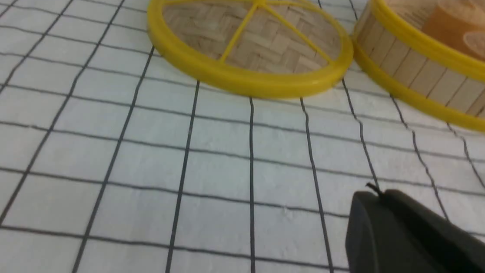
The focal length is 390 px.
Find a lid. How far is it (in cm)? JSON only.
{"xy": [248, 42], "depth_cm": 36.6}
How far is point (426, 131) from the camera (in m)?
0.36
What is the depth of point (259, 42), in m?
0.37
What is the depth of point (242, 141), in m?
0.30
